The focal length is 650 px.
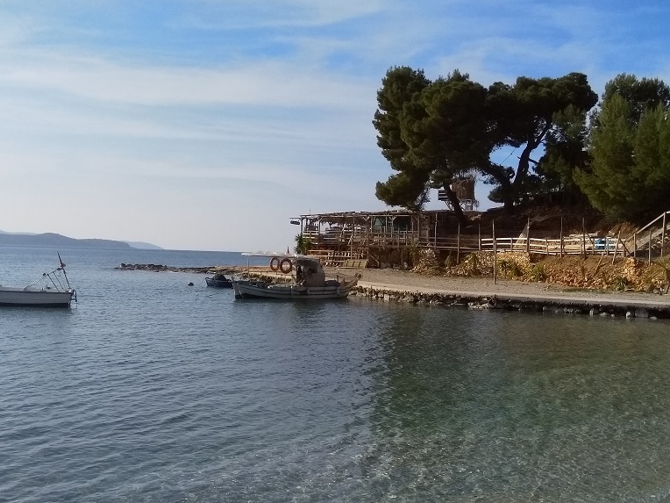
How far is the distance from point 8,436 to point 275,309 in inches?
990

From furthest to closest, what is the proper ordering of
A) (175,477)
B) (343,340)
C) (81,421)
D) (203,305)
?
(203,305) → (343,340) → (81,421) → (175,477)

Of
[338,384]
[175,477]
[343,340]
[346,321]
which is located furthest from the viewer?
[346,321]

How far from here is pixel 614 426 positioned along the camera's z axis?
13306mm

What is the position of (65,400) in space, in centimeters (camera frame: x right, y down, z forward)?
(-648, 358, 1562)

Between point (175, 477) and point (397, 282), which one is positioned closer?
point (175, 477)

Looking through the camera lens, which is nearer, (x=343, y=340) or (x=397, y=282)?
(x=343, y=340)

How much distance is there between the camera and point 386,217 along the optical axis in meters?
57.3

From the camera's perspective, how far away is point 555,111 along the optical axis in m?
50.6

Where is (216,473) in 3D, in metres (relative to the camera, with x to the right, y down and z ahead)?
(-1.96, 3.66, 10.76)

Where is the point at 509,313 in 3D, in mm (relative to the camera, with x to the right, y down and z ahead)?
(8894, 3167, 33317)

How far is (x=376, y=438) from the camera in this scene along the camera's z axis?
1259cm

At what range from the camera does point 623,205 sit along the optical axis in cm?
4031

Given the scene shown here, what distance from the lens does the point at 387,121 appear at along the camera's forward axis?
187 ft

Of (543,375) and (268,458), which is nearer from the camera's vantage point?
(268,458)

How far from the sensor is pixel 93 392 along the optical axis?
16469 mm

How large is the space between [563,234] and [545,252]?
3924 millimetres

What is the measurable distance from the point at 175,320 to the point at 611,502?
26.6 m

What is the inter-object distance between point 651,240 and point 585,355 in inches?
750

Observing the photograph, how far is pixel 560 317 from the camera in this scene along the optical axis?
31.5m

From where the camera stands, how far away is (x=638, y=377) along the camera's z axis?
17730mm

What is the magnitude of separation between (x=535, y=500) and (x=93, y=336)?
72.7ft

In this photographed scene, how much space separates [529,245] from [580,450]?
109 ft
